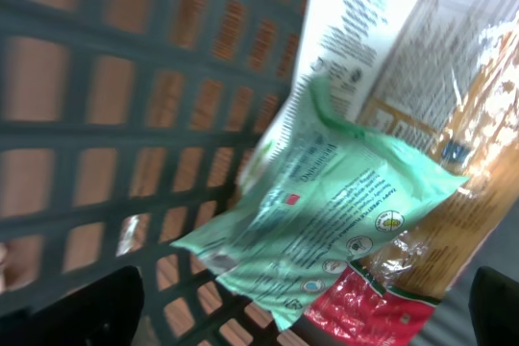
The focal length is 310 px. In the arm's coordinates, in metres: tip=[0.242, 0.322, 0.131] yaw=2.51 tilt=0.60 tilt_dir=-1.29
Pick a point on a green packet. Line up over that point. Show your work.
Green packet: pixel (350, 186)
Where the gripper would land: (357, 235)
Offset right in the image ≈ -0.001 m
Offset up in the image ≈ 0.024 m
Image right, in the arm's axes = (cos(yaw), sin(yaw)) = (cos(2.51), sin(2.51)) = (-0.807, 0.590)
Image up, in the arm's axes = (-sin(yaw), cos(yaw)) = (-0.590, -0.807)
Move = offset right × image right + offset up × image up = -0.001 × (-0.807, 0.590) + 0.024 × (-0.590, -0.807) = (-0.013, -0.020) m
New position = tip + move = (0.242, 0.322) + (-0.013, -0.020) = (0.229, 0.302) m
Distance to move = √((-0.013)² + (-0.020)²) = 0.024 m
Already lined up (within 0.02 m)? 0.024 ≥ 0.02, so no
